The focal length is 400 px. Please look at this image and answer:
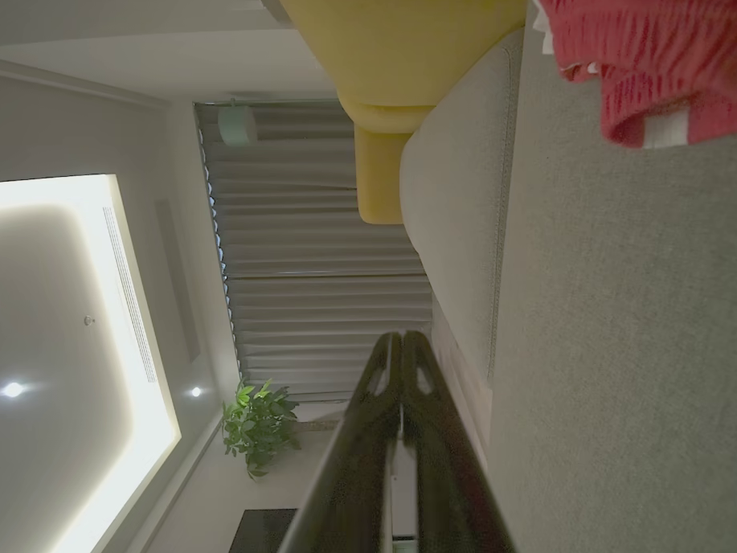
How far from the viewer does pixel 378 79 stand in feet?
3.296

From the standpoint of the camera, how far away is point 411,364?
8.6 centimetres

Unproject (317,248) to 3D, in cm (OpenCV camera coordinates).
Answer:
(-48.5, -25.8, 388.0)

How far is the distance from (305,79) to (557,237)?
105.90 inches

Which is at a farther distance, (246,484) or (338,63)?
(246,484)

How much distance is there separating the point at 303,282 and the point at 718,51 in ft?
13.001

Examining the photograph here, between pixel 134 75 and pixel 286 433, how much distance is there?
2.903m

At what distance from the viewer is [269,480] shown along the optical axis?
10.420ft

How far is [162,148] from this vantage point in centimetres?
354.5

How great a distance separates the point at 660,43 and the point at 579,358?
17.1cm

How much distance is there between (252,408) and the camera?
3550 millimetres

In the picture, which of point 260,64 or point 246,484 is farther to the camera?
point 246,484

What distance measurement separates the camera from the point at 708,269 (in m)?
0.134

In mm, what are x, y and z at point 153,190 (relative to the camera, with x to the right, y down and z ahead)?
(-1735, -691, 3390)

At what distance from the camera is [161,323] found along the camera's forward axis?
11.070 feet

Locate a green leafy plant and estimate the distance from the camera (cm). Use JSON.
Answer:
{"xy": [257, 425], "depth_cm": 344.3}

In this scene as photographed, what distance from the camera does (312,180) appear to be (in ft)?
12.182

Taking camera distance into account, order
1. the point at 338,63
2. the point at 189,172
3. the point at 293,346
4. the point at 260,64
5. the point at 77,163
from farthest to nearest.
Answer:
the point at 293,346
the point at 189,172
the point at 77,163
the point at 260,64
the point at 338,63

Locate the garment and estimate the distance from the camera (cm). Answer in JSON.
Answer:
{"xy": [710, 63], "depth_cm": 8.7}
